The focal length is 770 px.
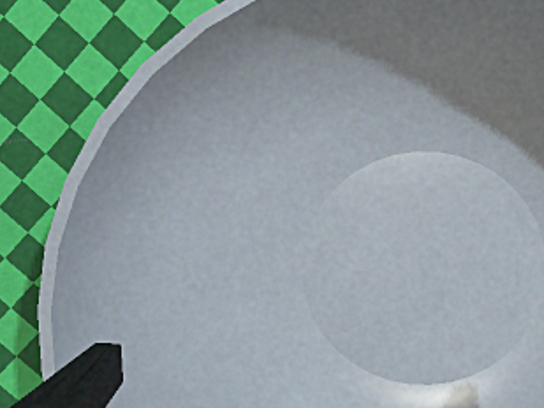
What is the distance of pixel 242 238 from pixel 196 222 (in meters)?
0.016

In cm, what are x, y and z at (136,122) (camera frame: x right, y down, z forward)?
(-3.0, -1.9, 17.8)

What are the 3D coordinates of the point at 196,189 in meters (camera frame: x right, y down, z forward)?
(-0.020, -0.004, 0.210)

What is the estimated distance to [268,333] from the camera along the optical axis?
9.22 inches

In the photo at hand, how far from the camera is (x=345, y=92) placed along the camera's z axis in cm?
20.7

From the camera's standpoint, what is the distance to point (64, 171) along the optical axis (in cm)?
23.9

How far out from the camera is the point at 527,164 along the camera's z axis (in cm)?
21.2

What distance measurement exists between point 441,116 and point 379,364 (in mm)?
78

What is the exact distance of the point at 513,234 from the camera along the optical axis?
0.219 metres

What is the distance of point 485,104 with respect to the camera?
0.677 ft

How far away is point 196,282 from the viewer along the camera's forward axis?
0.726ft

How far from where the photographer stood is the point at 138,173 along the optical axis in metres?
0.193

